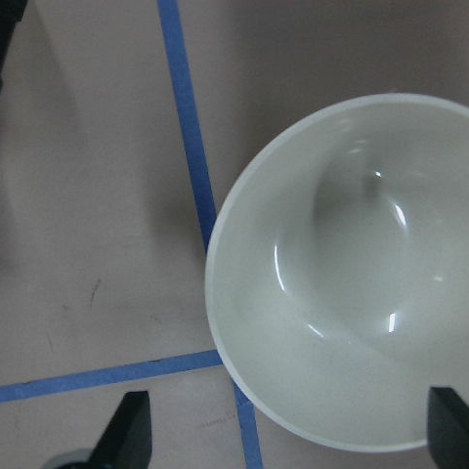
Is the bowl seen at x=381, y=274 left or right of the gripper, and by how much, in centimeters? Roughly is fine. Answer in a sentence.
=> The TCP must translate sideways to align with the bowl seen at x=381, y=274, by 6 cm to the right.
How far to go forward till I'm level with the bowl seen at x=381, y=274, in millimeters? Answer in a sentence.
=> The forward offset of the bowl seen at x=381, y=274 from the gripper's fingertips along the gripper's pointing direction is 99 mm.
